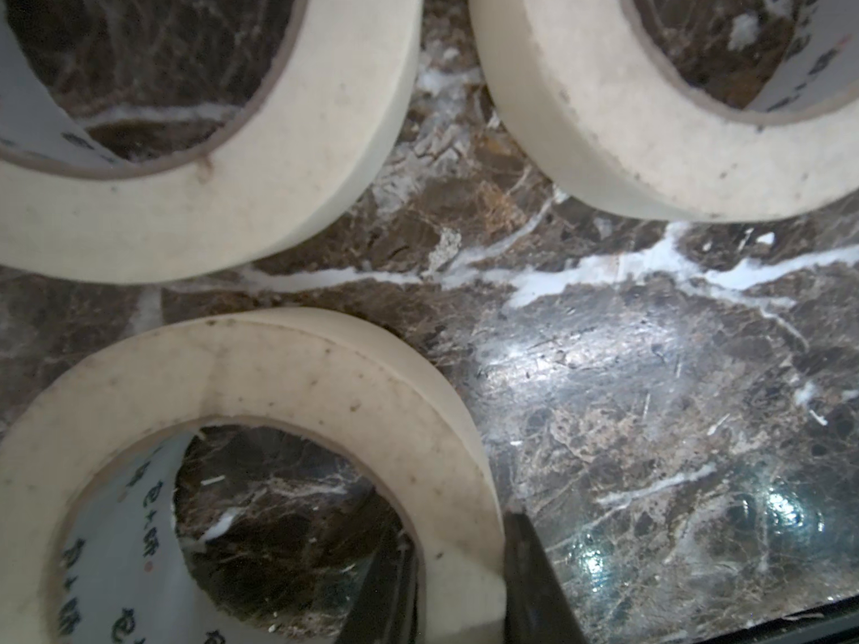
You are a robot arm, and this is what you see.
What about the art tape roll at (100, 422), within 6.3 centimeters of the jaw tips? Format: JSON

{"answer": false}

